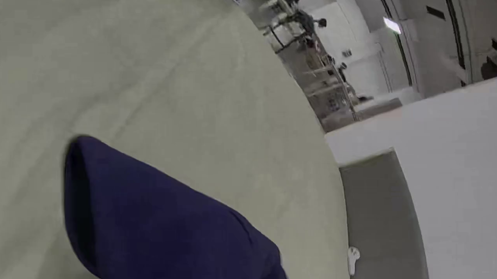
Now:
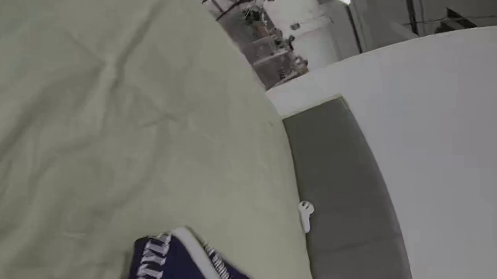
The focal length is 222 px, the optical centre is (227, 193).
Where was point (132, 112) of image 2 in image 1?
[263, 216]
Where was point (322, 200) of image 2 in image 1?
[368, 248]
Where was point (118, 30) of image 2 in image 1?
[246, 145]
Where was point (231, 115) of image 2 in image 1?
[308, 191]
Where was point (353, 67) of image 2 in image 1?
[405, 119]
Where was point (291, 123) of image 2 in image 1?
[347, 173]
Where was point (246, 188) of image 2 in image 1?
[315, 249]
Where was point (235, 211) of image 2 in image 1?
[308, 269]
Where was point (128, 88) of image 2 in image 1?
[259, 198]
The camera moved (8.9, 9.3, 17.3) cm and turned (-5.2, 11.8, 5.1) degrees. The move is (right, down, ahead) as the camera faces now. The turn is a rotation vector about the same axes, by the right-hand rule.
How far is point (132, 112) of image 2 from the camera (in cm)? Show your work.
Same point in image 1: (263, 216)
Lens distortion: too large to triangulate
Estimated depth ≈ 22.1 cm
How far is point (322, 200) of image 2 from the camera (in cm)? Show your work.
Same point in image 1: (368, 248)
Lens distortion: too large to triangulate
Estimated depth ≈ 90.2 cm
